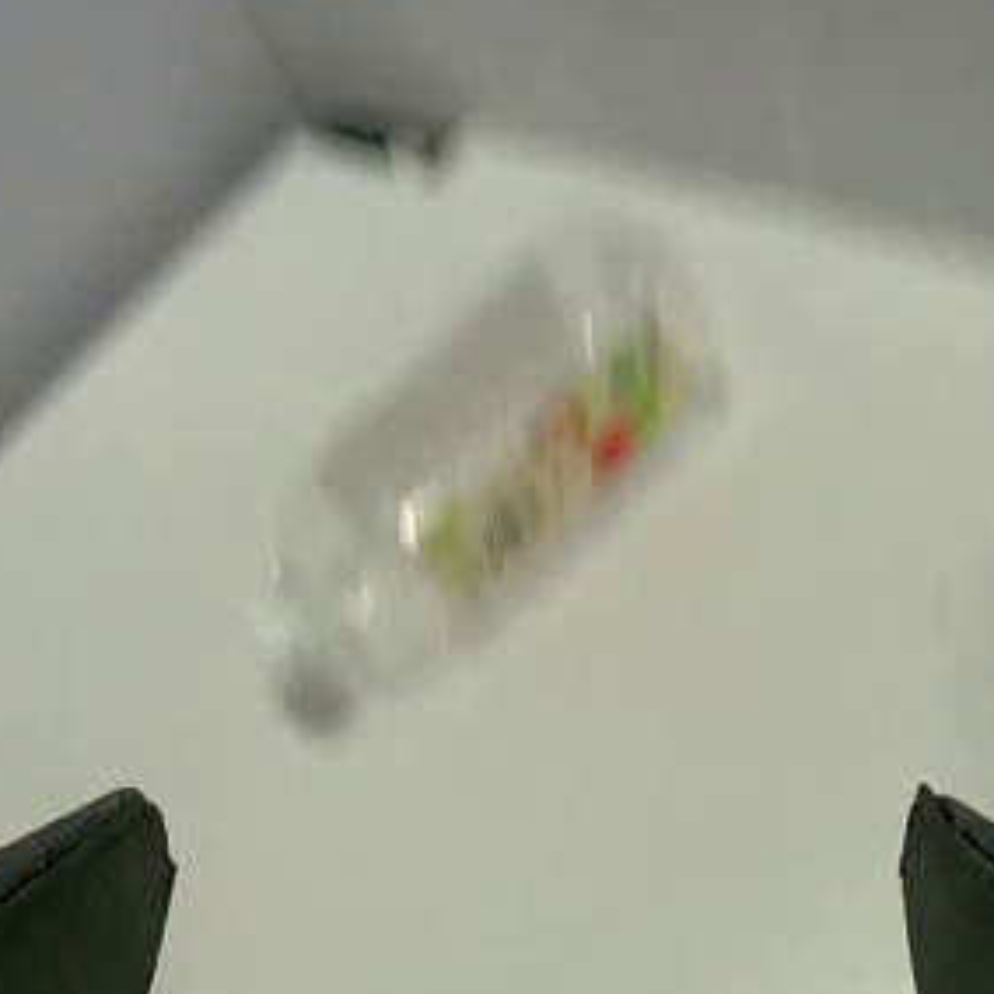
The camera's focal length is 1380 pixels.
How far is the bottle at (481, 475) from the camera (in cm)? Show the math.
True size ≈ 9.9 cm
Edges: (395, 385), (562, 559)
Size in the image = sqrt((562 - 395)^2 + (559 - 385)^2) = 241 px
Distance = focal length * true size / size in the image = 1380 * 9.9 / 241 = 56.7 cm
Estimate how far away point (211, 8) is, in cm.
79.4
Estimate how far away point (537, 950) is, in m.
0.487
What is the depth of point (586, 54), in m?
0.665
